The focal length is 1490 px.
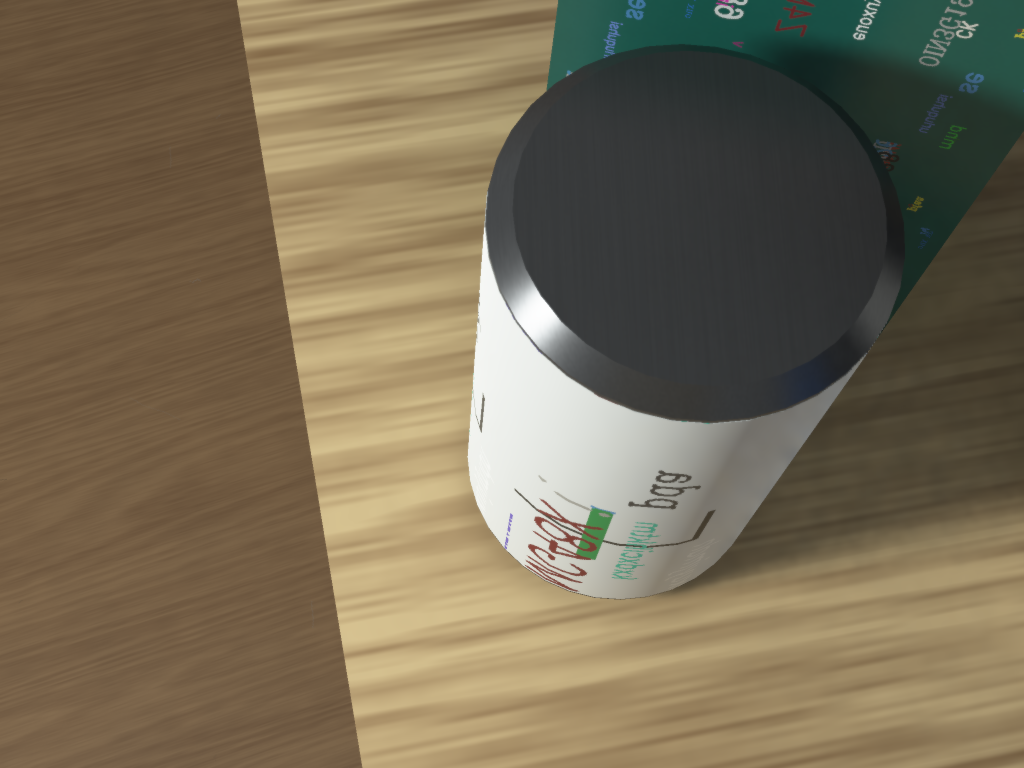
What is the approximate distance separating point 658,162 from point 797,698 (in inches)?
5.68

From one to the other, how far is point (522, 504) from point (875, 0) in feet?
0.376

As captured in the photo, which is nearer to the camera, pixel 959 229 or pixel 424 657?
pixel 424 657

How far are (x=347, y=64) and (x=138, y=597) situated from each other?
699mm

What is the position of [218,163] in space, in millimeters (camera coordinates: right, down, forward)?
(-223, -168, 1130)

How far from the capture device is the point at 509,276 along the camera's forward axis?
226 millimetres

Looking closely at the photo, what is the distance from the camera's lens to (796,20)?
25.1cm

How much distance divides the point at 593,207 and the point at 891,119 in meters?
0.074

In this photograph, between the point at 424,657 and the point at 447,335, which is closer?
the point at 424,657

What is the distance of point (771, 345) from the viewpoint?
22.1cm

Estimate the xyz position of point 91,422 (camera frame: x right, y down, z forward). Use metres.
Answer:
(-0.297, 0.027, 1.049)

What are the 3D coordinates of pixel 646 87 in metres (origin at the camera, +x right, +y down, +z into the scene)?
(0.021, -0.047, 0.236)

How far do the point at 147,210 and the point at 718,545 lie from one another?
88.3cm

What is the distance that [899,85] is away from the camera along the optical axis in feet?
0.856

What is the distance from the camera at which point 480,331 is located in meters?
0.260

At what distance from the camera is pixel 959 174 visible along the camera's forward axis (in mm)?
282

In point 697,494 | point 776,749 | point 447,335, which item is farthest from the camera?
point 447,335

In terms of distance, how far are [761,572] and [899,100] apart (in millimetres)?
117

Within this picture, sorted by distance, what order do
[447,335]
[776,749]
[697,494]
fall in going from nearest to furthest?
1. [697,494]
2. [776,749]
3. [447,335]

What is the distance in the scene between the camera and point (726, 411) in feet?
0.722

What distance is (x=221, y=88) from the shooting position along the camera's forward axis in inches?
45.46

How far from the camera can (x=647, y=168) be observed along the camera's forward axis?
23.1 centimetres

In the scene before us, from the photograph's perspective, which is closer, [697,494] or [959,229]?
[697,494]
